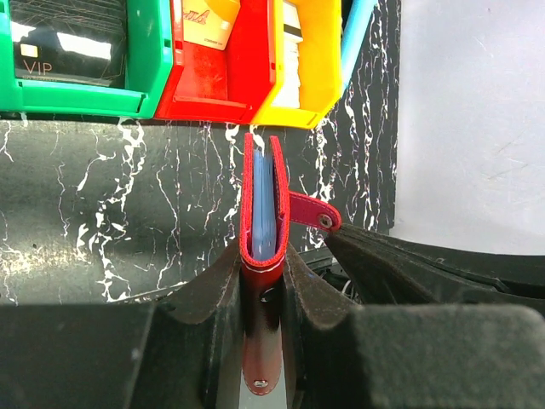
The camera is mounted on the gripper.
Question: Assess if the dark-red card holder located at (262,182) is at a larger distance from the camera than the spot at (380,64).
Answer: no

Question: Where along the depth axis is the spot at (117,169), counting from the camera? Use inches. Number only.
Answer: 13.2

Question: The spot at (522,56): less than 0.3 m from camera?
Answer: no

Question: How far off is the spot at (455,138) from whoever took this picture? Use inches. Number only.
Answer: 25.5

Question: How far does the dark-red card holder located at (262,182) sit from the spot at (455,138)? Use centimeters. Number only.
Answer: 65.0

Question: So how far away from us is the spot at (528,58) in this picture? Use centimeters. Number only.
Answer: 55.8

